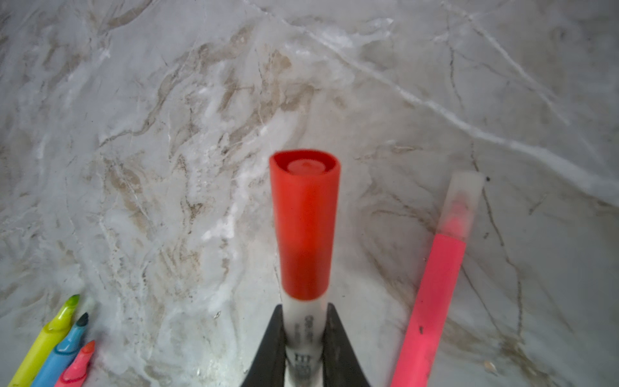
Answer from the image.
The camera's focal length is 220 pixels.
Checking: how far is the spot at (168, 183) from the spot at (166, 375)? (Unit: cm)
12.7 centimeters

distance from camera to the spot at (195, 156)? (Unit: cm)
16.7 centimeters

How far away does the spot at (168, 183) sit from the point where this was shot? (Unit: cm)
16.9 centimeters

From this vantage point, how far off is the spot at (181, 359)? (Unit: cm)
14.9 centimeters

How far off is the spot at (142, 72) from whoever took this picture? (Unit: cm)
18.8 centimeters

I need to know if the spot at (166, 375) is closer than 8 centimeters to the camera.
no

